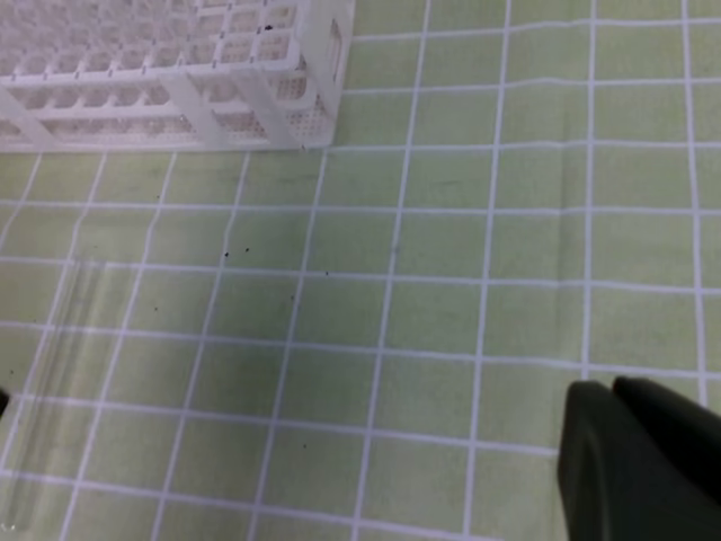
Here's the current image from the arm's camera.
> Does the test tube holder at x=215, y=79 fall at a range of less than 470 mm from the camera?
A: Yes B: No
A
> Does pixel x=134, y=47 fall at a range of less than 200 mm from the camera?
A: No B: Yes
A
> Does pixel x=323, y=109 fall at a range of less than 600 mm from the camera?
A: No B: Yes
B
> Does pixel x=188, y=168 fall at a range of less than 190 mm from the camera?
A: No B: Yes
A
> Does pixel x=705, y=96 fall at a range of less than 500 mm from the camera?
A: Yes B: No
A
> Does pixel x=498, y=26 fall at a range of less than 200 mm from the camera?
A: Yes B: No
B
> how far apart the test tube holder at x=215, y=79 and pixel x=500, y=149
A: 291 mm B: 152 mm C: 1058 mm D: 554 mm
B
